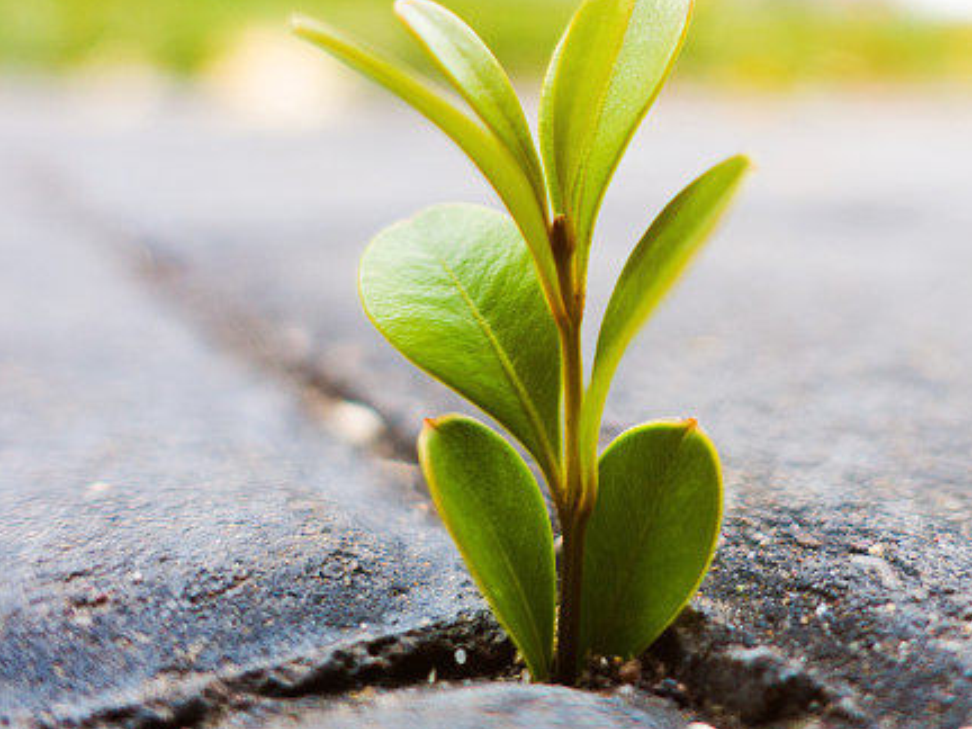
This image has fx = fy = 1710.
### Find the depth of point (941, 624). Use metres. Leave out the unit.
0.152

### 0.3 meters — is the new leaf seen at (608, 82) closer than that to the camera?
Yes.

### please estimate depth for the plant stem
Use metres. Leave out the unit.
0.142

### Roughly how far is the small sprout seen at (536, 318) from the new leaf seen at (608, 82) in the actual scene in metres? Leave out the unit.
0.023

### Could you estimate how far the small sprout is from the camera in metres? Leave out the unit.
0.145

